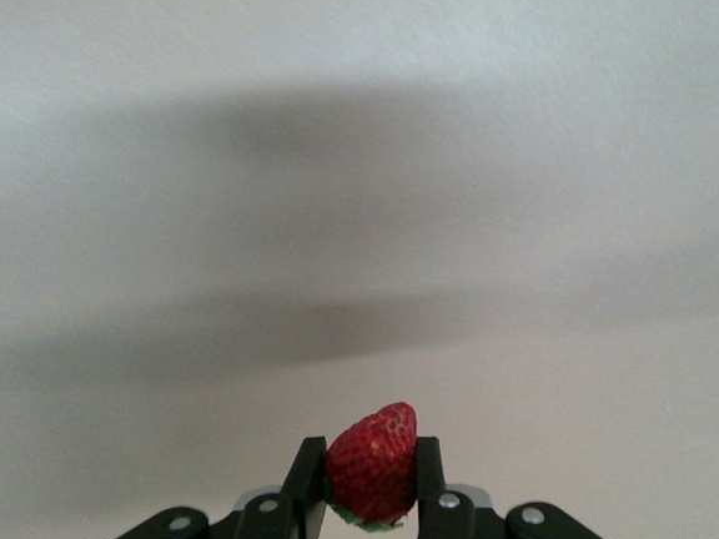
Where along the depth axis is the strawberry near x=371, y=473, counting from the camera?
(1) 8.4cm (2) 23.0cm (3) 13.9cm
3

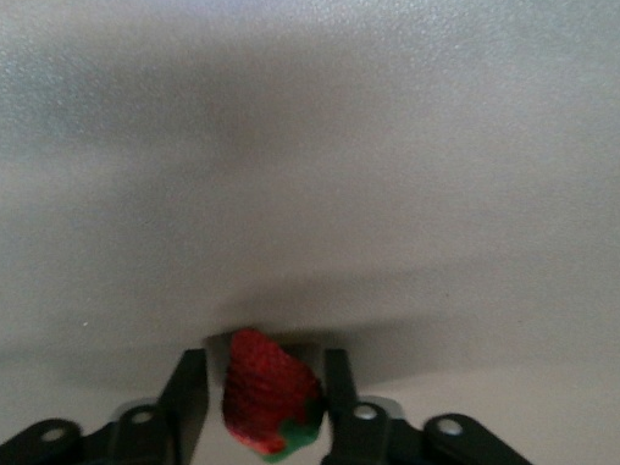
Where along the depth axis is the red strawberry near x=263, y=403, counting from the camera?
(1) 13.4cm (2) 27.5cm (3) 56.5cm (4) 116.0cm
1

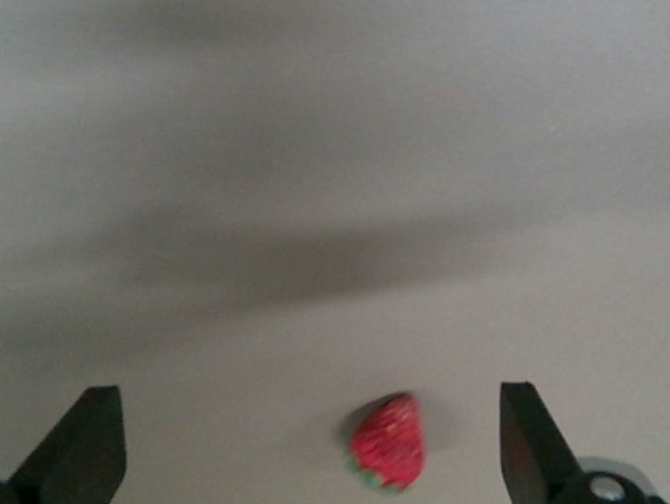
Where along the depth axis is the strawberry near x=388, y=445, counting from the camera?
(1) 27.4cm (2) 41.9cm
1

